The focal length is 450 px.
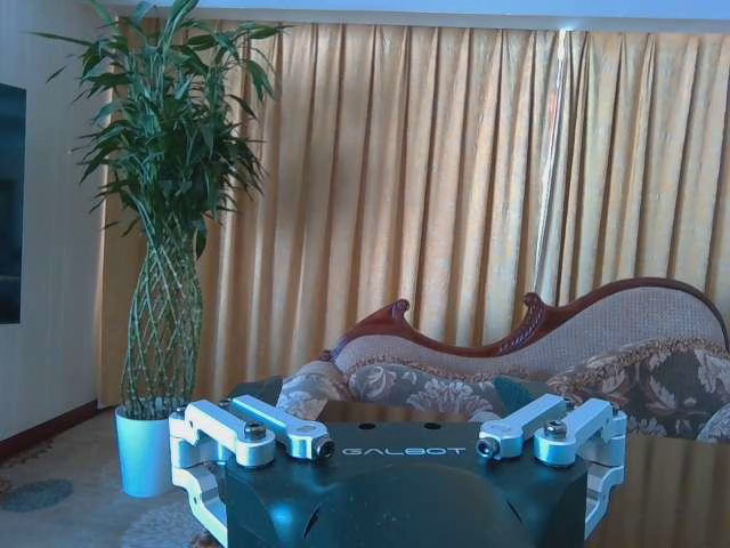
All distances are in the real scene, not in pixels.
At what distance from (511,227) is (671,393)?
1.110 metres

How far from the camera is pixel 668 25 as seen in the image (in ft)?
7.406

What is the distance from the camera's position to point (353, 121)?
98.33 inches

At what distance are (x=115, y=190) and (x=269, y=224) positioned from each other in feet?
2.936

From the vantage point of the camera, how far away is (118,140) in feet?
5.786

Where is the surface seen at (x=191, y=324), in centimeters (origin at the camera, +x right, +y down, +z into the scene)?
(-76.7, 19.5, 195.6)

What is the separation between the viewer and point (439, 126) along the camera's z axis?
2448 mm

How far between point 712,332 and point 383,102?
1.891 metres

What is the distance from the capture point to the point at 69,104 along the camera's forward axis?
90.75 inches

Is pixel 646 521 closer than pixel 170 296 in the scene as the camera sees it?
Yes

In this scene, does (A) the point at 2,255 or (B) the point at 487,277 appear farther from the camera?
(B) the point at 487,277

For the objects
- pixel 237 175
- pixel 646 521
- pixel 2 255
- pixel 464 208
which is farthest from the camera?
pixel 464 208

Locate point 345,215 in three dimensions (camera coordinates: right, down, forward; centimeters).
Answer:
(-12.2, -36.5, 253.1)

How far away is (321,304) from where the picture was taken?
8.503ft

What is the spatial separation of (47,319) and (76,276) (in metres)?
0.283

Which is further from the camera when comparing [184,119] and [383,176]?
[383,176]

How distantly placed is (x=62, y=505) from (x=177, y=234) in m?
1.177

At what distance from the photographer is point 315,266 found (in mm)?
2572

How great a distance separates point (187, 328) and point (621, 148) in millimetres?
2369

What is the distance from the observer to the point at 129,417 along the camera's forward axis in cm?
189.1

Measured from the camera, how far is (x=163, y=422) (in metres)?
1.738

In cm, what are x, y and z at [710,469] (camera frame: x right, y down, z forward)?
(49.6, 27.4, 64.5)

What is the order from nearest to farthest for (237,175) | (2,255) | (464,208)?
1. (2,255)
2. (237,175)
3. (464,208)
